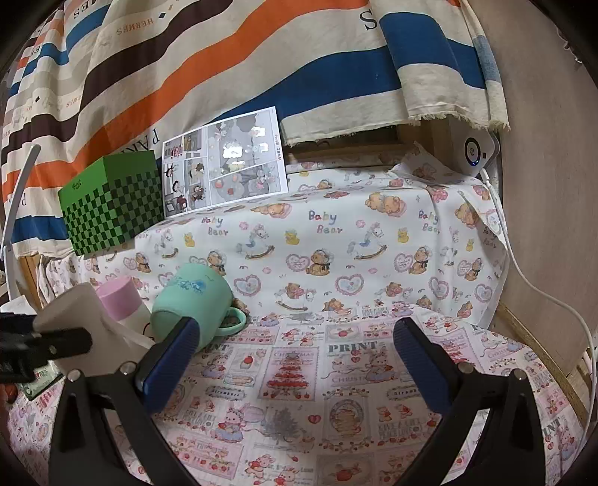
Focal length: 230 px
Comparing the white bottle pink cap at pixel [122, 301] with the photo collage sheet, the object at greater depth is the photo collage sheet.
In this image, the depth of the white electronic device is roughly 232 mm.
